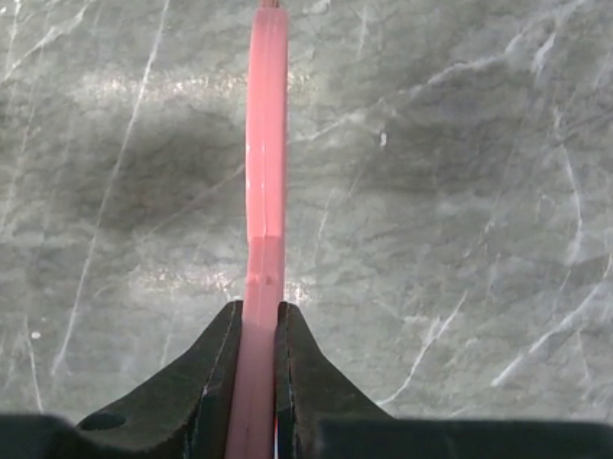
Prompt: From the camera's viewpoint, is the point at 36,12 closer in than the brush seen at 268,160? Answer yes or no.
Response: No.

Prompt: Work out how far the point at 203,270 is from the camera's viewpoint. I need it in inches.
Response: Approx. 14.6 inches.

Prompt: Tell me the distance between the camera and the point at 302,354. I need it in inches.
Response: Approx. 4.2 inches.

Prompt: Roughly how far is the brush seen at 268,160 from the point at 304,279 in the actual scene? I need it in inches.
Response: Approx. 8.4 inches.

